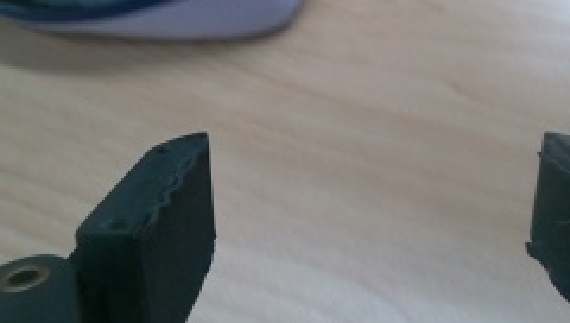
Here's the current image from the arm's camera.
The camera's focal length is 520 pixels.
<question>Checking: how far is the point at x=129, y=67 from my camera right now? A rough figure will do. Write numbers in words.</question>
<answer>Twenty-six centimetres.</answer>
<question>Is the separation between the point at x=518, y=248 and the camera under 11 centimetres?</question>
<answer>No.</answer>
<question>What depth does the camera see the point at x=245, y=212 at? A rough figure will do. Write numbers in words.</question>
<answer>Twenty centimetres.</answer>
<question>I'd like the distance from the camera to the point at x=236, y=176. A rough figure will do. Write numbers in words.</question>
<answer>Twenty-one centimetres.</answer>
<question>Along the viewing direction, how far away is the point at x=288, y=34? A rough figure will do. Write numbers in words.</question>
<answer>Twenty-six centimetres.</answer>
